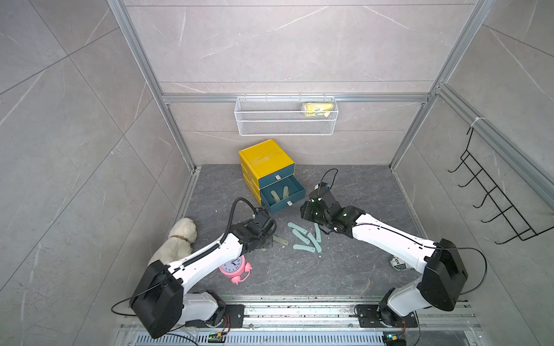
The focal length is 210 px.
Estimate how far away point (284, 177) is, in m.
0.969
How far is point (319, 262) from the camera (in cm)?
87.7
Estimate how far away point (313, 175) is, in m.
1.193
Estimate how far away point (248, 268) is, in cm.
85.2
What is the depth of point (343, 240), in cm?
94.1
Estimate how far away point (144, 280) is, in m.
0.436
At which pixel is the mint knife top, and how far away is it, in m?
(297, 227), 0.976 m
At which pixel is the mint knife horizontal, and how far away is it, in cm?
(302, 247), 91.4 cm
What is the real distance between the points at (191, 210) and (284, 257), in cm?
51.9
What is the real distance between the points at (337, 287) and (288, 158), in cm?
57.4
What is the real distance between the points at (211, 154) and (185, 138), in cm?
15.6
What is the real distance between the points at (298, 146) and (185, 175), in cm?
67.3
